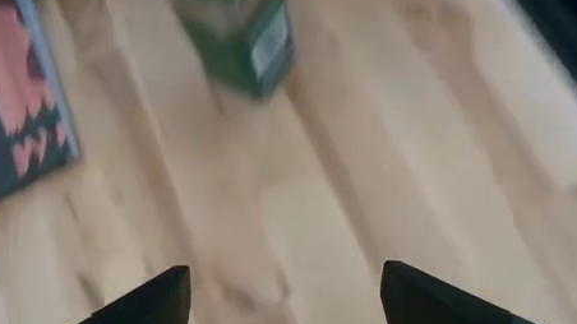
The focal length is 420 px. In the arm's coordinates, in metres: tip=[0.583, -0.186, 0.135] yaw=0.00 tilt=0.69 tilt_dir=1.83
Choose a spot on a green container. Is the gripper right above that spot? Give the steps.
Green container: pixel (238, 33)
Spot straight below the gripper: (317, 317)
Offset right in the picture ≈ -0.026 m
Offset up in the picture ≈ 0.128 m
Picture right, in the arm's axes = (cos(yaw), sin(yaw)) = (cos(0.00), sin(0.00)) = (1.000, 0.000)
Picture up, in the arm's axes = (-sin(yaw), cos(yaw)) = (0.000, 1.000)
Move = offset right × picture right + offset up × picture up = -0.026 × (1.000, 0.000) + 0.128 × (0.000, 1.000) = (-0.026, 0.128) m
Target = tip + move = (0.583, -0.186) + (-0.026, 0.128) = (0.557, -0.058) m
Length of the move = √((-0.026)² + 0.128²) = 0.131 m
Lined up (within 0.02 m)? 0.131 ≥ 0.02, so no
